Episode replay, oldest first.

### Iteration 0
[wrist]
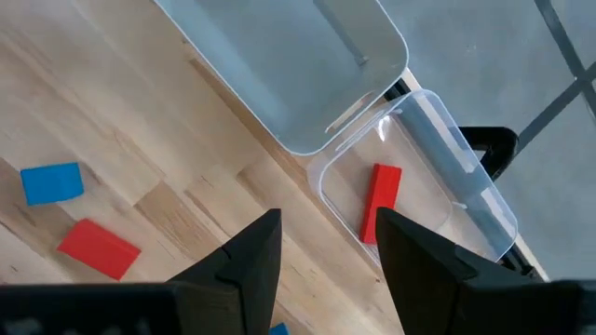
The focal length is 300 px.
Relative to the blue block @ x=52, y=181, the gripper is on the right.
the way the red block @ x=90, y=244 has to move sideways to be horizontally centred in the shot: right.
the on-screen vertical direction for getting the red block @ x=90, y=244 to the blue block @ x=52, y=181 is up

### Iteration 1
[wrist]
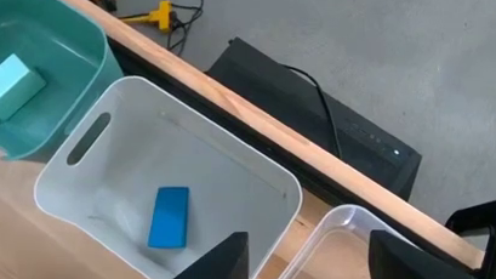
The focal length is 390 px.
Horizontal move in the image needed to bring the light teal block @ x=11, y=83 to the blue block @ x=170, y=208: right.
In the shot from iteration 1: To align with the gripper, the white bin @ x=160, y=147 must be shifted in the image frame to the right.
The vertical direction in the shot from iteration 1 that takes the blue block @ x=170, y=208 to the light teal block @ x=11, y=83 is up.
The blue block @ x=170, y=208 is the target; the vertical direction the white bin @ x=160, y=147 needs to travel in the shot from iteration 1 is down.
